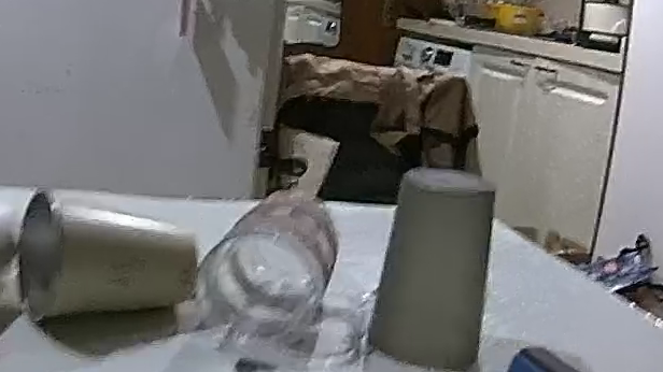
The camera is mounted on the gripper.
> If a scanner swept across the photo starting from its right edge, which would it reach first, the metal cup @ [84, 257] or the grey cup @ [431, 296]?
the grey cup
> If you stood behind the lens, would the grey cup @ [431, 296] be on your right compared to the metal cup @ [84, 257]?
yes
